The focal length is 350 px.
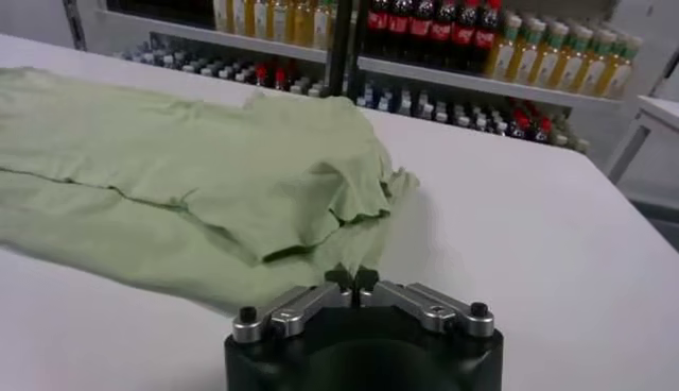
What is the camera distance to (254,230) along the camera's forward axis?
280mm

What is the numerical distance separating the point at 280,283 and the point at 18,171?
27.1 centimetres

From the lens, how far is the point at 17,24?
1.988 meters

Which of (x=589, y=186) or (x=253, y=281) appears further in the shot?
(x=589, y=186)

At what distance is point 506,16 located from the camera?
1119 millimetres

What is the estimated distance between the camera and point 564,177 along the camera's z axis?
18.33 inches

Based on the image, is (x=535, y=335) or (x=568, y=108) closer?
(x=535, y=335)

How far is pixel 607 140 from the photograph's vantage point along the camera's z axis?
1.233 meters

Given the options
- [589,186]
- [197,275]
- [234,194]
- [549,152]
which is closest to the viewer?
[197,275]

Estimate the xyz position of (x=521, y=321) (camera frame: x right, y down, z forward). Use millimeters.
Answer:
(134, 89, 260)

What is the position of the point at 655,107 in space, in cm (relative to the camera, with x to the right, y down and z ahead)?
(85.0, -25.5, 94.0)

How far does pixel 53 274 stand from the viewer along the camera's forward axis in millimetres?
241

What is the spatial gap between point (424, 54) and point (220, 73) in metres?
0.758

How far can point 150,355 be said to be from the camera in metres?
0.204

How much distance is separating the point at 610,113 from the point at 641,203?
1.074 meters

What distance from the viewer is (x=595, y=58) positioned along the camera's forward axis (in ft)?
3.592

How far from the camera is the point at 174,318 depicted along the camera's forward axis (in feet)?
0.742

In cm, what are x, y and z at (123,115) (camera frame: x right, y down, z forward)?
(-26.8, -10.6, 42.6)

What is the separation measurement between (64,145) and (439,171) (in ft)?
1.372

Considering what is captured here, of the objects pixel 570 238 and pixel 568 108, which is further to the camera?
pixel 568 108

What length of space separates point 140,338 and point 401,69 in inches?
45.28

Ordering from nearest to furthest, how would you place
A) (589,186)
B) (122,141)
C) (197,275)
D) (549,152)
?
(197,275)
(122,141)
(589,186)
(549,152)

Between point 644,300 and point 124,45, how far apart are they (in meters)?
1.819
